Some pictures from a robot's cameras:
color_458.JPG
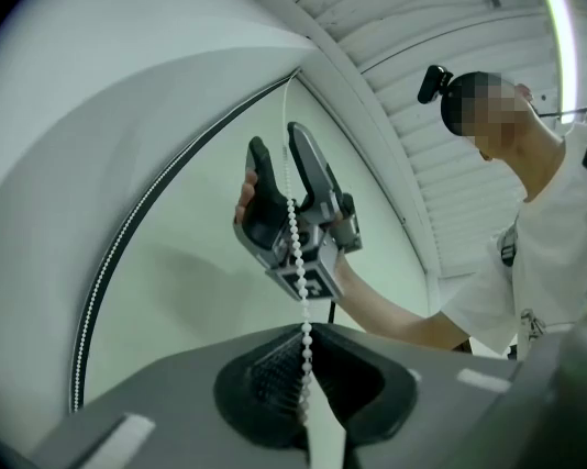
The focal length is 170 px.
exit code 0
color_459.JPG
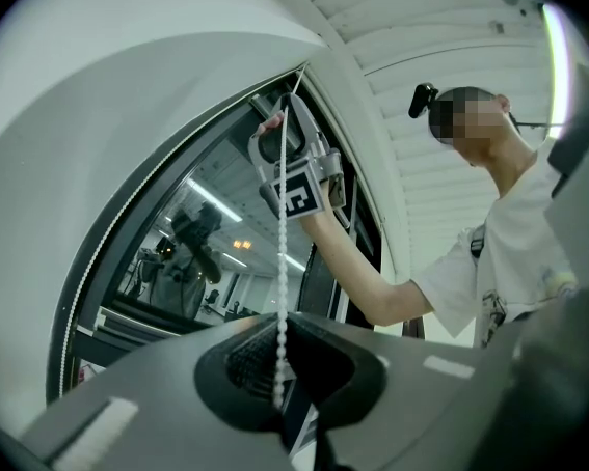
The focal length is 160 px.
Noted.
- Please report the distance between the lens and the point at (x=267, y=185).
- 188 mm.
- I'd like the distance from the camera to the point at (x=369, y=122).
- 975 mm.
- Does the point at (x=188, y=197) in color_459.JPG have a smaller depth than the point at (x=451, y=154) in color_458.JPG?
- Yes.
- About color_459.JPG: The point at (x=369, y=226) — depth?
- 1683 mm.
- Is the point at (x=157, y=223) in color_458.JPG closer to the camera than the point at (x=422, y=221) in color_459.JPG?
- Yes.
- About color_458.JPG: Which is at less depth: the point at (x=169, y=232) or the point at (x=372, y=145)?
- The point at (x=169, y=232).
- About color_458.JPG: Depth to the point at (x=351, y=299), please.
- 219 mm.
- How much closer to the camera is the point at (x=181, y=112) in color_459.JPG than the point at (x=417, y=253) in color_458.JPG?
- 1738 mm.
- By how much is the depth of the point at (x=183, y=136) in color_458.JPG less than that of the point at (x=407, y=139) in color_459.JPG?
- 856 mm.
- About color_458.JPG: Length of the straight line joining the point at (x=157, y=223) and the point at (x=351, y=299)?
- 322 mm.
